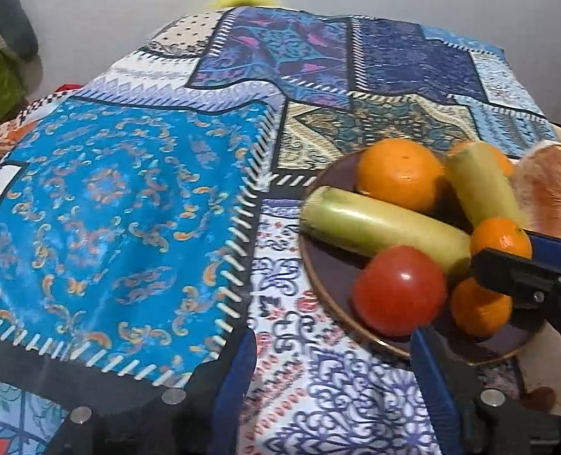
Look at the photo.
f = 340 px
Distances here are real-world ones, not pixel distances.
direct distance pixel (551, 153)–pixel (274, 268): 7.5 inches.
the patchwork quilt located at (116, 201) ↔ pixel (431, 369) distance: 8.6 inches.
further back: pixel (92, 337) or the patchwork quilt located at (116, 201): The patchwork quilt located at (116, 201).
depth to pixel (431, 369): 3.4 inches.
depth reading for pixel (480, 193): 6.7 inches.
estimated depth of pixel (191, 50): 15.2 inches.
pixel (551, 153) distance from lens: 6.1 inches.
